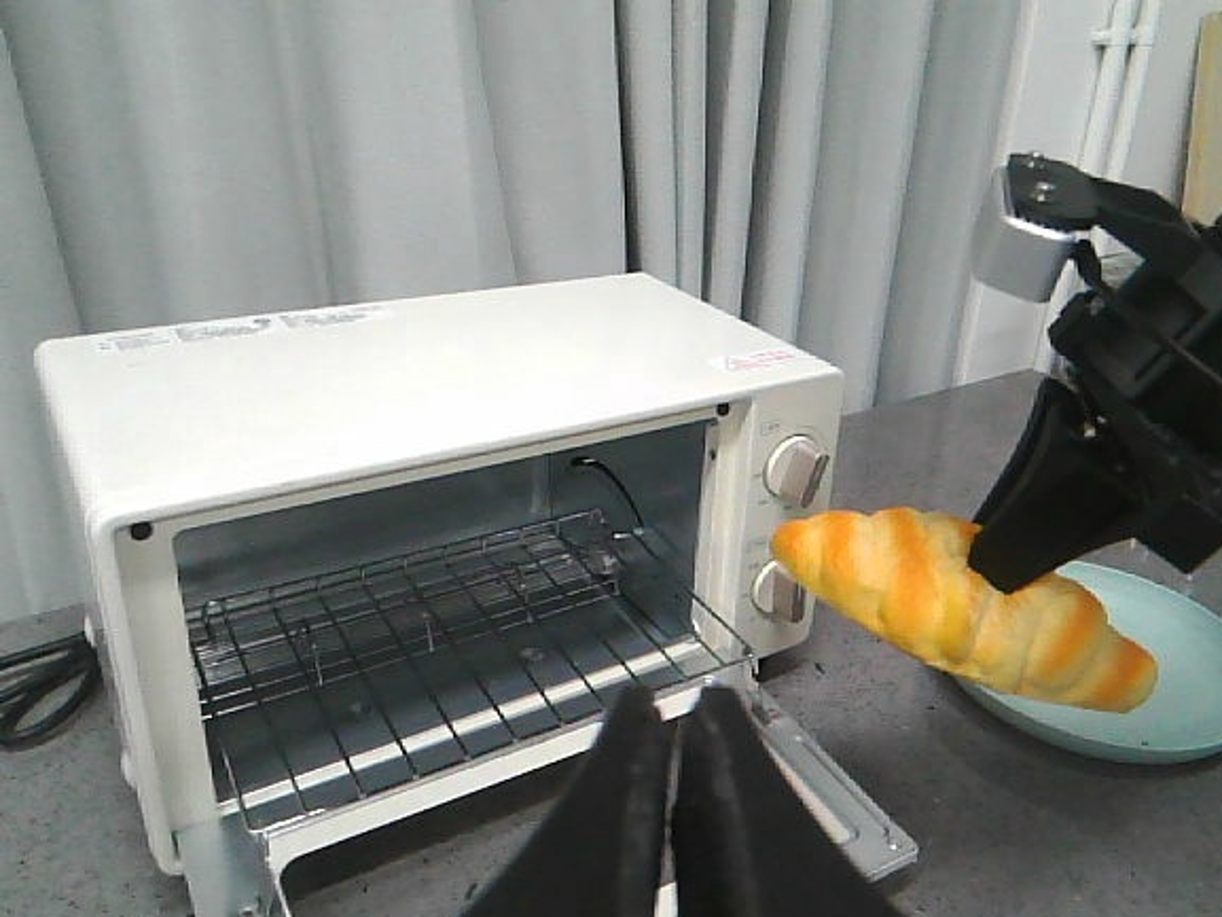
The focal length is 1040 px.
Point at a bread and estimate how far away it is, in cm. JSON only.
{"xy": [892, 570], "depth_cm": 39.5}
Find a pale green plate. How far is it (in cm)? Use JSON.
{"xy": [1212, 697], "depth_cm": 64.0}
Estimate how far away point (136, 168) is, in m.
0.609
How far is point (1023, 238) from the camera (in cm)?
32.8
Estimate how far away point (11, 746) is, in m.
0.548
